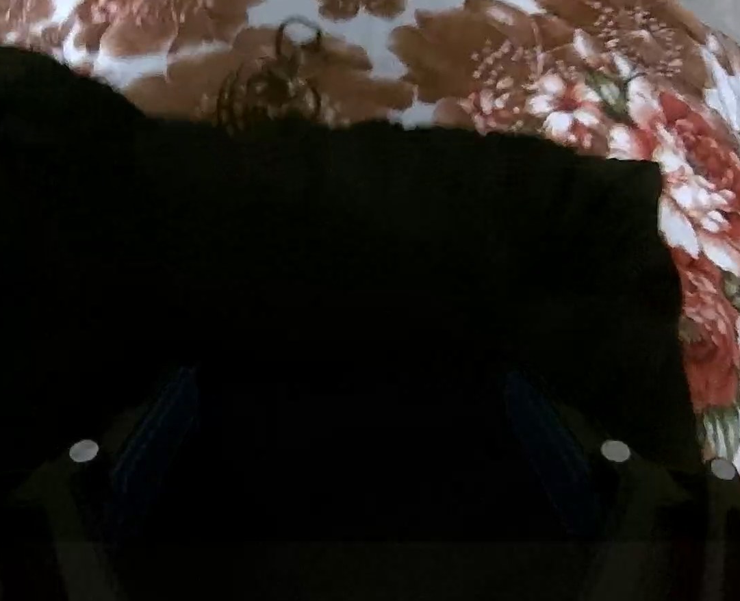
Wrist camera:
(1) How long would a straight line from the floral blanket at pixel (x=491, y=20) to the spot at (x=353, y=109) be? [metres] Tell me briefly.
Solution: Between the floral blanket at pixel (x=491, y=20) and the spot at (x=353, y=109), the distance is 0.166 m.
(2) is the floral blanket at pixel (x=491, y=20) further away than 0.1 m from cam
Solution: yes
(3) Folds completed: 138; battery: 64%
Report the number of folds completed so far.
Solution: 138 folds
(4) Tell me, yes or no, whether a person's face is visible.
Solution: No, there isn't one.
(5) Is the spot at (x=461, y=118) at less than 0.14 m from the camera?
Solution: no
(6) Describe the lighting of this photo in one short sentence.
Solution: The photo is very dim, with most of the middle and lower part nearly black.
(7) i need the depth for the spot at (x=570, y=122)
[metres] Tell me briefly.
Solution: The spot at (x=570, y=122) appears at a camera distance of 0.272 m.
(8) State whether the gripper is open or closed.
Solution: It is open.
